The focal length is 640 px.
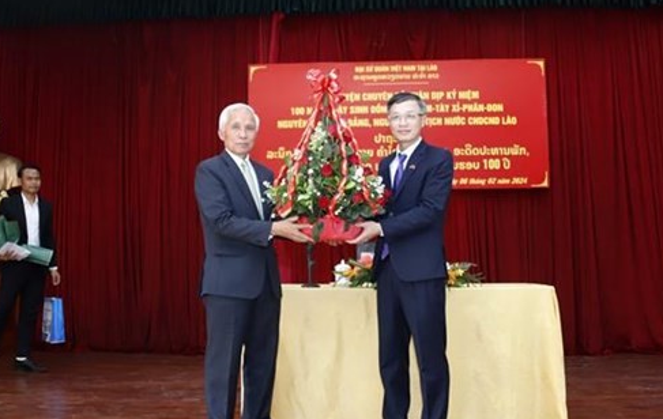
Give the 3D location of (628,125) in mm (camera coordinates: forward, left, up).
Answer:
(5130, -2388, 673)

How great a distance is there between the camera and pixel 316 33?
539 centimetres

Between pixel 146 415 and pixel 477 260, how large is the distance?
9.72ft

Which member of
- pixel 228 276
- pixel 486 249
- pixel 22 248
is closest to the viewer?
pixel 228 276

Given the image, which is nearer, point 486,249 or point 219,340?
point 219,340

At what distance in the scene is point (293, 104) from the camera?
5130 mm

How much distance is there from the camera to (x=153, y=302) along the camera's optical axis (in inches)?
211

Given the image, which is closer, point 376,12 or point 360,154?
point 360,154

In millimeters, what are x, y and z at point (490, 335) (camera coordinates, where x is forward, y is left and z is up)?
(2699, -677, -535)

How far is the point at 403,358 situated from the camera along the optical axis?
7.89 ft

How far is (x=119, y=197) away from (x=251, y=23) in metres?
1.85

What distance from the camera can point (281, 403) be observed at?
9.02 feet

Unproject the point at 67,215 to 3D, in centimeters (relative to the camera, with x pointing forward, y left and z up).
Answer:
(558, 226, -5)

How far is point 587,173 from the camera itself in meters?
5.12

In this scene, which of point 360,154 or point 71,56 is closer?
point 360,154

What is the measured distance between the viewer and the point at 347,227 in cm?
228

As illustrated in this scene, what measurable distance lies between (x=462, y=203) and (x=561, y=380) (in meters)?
2.64

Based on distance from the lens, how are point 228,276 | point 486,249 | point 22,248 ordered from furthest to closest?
point 486,249
point 22,248
point 228,276

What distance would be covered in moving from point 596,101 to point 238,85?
294cm

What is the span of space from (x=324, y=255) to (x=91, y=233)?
2.02 m

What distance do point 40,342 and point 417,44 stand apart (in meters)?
4.00

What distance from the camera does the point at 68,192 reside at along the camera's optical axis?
5605 mm

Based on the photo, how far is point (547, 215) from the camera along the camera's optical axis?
16.7 feet
